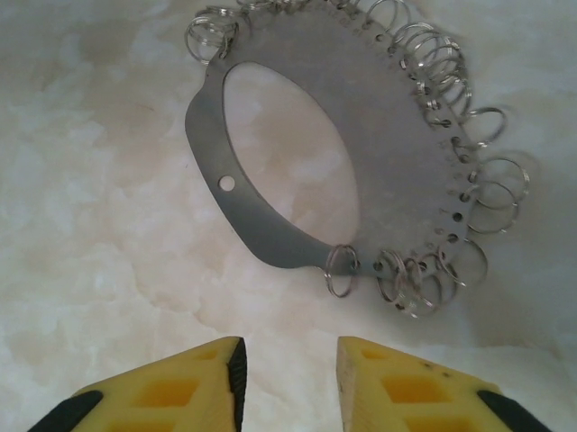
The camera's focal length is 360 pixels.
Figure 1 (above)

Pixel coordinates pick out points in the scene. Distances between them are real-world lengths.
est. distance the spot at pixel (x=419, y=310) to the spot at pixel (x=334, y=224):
53 millimetres
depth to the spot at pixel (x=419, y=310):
152 millimetres
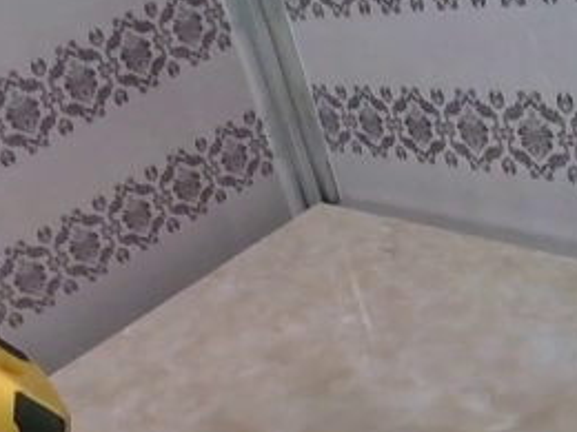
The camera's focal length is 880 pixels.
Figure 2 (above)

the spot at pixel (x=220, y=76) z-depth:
860 millimetres
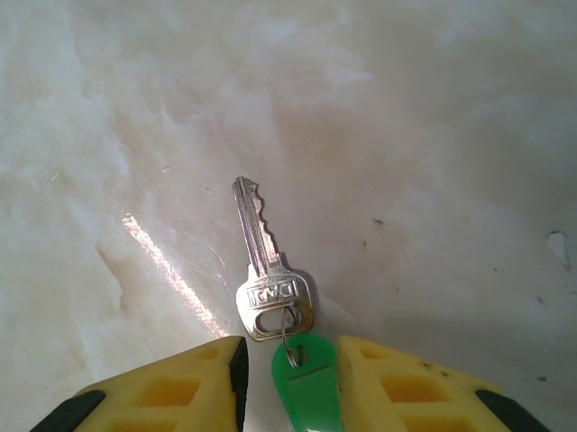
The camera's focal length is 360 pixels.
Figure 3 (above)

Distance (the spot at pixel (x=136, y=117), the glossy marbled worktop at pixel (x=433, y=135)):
99 millimetres
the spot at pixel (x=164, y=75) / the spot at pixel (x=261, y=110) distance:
38 millimetres
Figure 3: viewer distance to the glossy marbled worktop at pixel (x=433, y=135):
107 millimetres
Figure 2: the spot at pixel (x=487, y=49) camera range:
691 millimetres
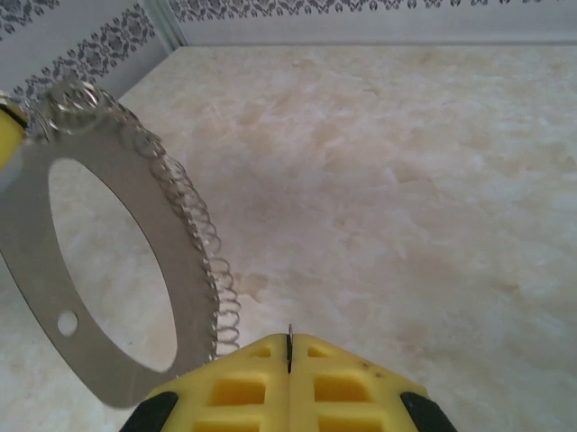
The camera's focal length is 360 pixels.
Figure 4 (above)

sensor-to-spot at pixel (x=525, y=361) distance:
237 millimetres
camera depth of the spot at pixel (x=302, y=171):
417 millimetres
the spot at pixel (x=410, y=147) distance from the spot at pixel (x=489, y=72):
157 millimetres
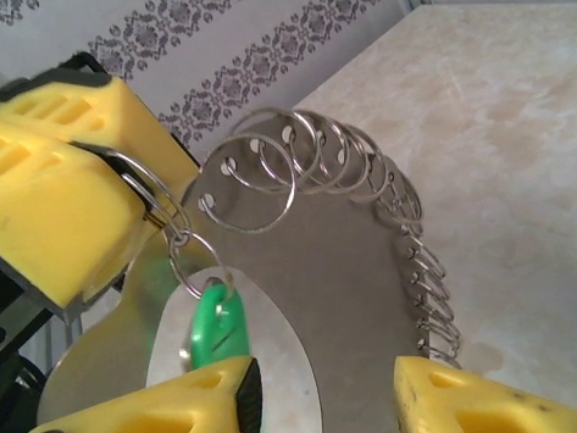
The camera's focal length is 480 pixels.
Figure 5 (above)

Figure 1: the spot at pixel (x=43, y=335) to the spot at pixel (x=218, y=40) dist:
184 millimetres
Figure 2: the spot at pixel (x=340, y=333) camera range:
660 millimetres
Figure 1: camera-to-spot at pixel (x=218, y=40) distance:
201 millimetres
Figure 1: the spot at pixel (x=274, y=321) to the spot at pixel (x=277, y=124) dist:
98 millimetres
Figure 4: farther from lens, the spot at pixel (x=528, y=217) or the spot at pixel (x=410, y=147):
the spot at pixel (x=410, y=147)
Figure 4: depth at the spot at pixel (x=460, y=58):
465 millimetres
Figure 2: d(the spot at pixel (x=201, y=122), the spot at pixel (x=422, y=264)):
269 millimetres
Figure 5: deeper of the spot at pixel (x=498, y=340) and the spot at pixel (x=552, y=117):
the spot at pixel (x=552, y=117)
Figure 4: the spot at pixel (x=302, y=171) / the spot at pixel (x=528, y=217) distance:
229 millimetres
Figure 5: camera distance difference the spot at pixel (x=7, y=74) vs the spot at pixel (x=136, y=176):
528 millimetres
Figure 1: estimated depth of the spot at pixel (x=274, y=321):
161 millimetres
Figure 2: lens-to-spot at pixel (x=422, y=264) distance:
717 millimetres
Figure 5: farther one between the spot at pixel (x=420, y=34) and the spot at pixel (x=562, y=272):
the spot at pixel (x=420, y=34)
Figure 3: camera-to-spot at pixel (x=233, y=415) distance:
80 millimetres
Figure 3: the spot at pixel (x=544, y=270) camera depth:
100 millimetres
